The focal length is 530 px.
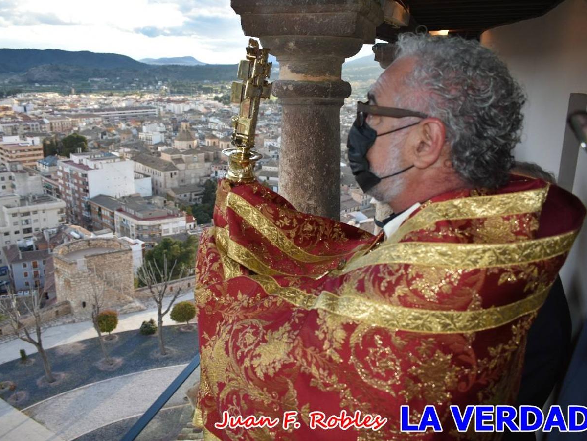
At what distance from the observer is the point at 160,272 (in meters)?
14.6

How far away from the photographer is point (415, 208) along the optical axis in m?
1.24

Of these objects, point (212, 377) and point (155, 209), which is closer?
point (212, 377)

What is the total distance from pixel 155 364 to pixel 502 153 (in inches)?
502

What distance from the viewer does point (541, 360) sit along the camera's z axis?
1.41 meters

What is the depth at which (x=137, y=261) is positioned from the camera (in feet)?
56.7

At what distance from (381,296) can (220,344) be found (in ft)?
1.58

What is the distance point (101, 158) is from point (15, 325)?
15860 millimetres

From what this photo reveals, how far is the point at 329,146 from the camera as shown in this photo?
2540 mm

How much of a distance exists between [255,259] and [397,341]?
66cm

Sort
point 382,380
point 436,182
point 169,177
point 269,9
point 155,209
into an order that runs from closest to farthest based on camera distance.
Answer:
point 382,380
point 436,182
point 269,9
point 155,209
point 169,177

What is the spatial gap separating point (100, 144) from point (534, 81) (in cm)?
3331

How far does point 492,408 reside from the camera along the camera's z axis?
1.10 m

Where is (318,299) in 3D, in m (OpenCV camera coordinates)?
(0.05, 0.17, 1.14)

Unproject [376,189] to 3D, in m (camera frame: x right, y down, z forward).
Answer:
(0.21, -0.08, 1.33)

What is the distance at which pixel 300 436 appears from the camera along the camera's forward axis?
3.76 ft

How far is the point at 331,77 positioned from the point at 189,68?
6333 centimetres

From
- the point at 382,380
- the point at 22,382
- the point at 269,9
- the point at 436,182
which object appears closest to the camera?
the point at 382,380

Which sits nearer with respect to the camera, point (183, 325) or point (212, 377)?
point (212, 377)

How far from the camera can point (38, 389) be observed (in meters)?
12.0

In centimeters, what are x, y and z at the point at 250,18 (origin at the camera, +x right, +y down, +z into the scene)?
(-19, -89, 230)

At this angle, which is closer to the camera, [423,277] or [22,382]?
[423,277]

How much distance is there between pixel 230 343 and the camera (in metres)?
1.27
